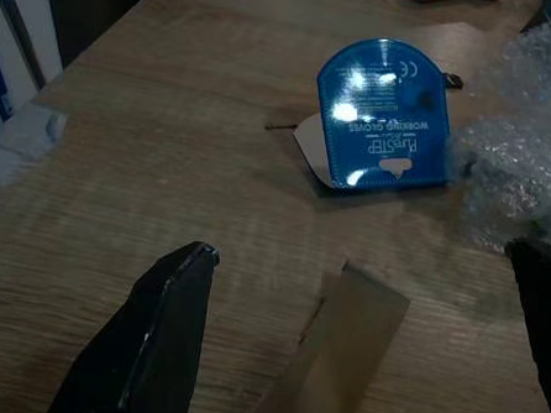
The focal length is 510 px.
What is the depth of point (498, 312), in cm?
20.9
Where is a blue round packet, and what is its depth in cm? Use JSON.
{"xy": [381, 89], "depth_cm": 26.0}
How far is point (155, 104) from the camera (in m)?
0.275
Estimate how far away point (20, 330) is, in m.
0.167
